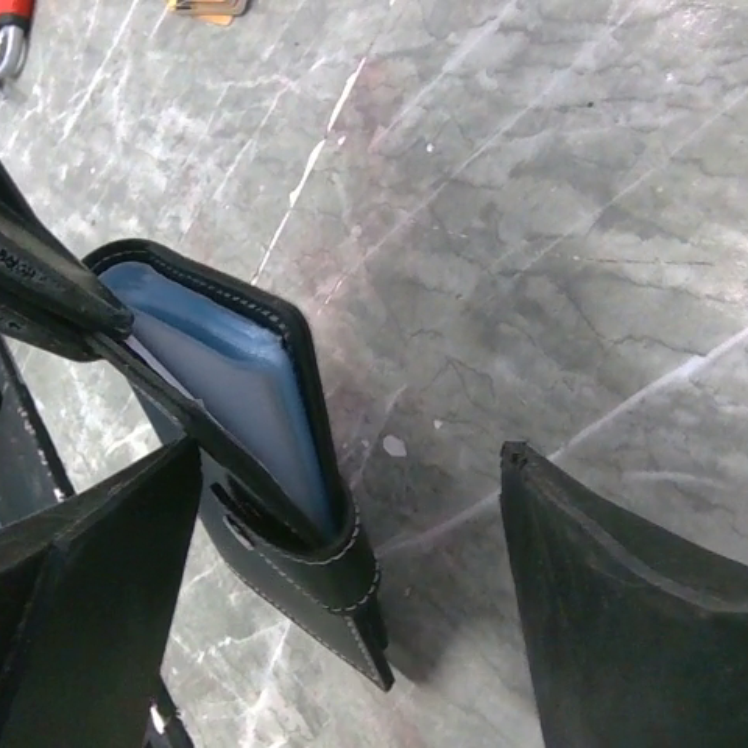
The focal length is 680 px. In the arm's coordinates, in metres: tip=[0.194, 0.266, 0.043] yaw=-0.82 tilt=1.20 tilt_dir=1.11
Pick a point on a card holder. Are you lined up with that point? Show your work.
Card holder: pixel (303, 560)
Going straight down, the gripper lands at: (346, 455)
Gap right in the image ≈ 0.002 m
Gap up in the image ≈ -0.021 m
Image right, in the arm's axes = (cos(yaw), sin(yaw)) = (cos(-0.82), sin(-0.82)) = (0.682, -0.731)
Image up, in the arm's axes = (-sin(yaw), cos(yaw)) = (0.731, 0.682)
Move = gap right * image right + gap up * image up = 0.002 * (0.682, -0.731) + (-0.021) * (0.731, 0.682) = (-0.014, -0.016) m
New position = tip + move = (0.194, 0.266) + (-0.014, -0.016) = (0.180, 0.250) m
Distance to move = sqrt((-0.014)^2 + (-0.016)^2) = 0.021 m
Lined up (within 0.02 m)? 0.021 >= 0.02, so no
